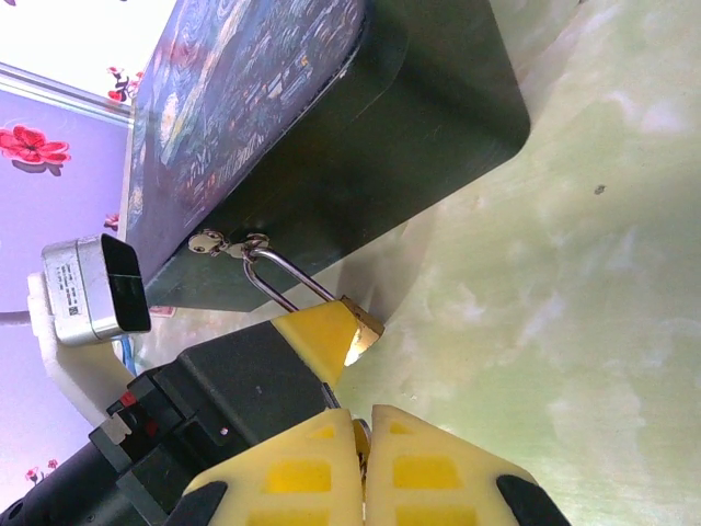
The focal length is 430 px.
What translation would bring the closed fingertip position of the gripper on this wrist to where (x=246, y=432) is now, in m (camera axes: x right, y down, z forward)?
(-0.038, 0.021, 0.051)

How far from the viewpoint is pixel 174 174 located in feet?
0.716

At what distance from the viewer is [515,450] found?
149 mm

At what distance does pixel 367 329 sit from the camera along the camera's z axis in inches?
7.80

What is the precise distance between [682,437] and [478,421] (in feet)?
0.213

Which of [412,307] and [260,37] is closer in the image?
[260,37]

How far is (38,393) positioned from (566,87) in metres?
0.829

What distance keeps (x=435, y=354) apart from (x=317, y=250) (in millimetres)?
82

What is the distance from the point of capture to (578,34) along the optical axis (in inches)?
5.96

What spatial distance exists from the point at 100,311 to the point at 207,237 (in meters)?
0.051

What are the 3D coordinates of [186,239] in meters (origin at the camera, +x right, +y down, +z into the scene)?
(-0.075, -0.011, 0.191)

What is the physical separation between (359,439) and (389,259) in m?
0.140

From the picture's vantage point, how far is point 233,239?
0.194 meters

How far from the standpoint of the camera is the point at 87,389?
0.156 m

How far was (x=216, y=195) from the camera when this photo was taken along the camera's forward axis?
6.61 inches

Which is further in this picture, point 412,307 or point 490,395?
point 412,307

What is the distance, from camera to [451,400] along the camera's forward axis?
17.2cm

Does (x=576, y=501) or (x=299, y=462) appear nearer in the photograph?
(x=299, y=462)

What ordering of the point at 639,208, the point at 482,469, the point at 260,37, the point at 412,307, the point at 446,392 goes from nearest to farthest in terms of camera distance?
the point at 482,469
the point at 639,208
the point at 260,37
the point at 446,392
the point at 412,307

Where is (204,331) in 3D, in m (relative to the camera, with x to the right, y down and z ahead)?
(-0.134, 0.061, 0.381)

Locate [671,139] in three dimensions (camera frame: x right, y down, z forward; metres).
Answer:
(0.094, -0.037, 0.125)

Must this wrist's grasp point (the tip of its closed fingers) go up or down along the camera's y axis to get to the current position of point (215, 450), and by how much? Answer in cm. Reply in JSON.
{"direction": "down", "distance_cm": 2.9}

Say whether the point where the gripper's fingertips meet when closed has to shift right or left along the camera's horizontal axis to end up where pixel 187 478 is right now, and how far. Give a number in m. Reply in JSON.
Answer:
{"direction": "left", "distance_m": 0.057}

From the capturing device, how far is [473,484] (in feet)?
0.201

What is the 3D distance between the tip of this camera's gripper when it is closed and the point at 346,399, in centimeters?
13.4

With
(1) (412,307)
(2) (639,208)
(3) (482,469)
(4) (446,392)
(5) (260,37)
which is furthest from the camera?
(1) (412,307)

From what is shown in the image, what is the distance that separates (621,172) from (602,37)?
5.0 cm
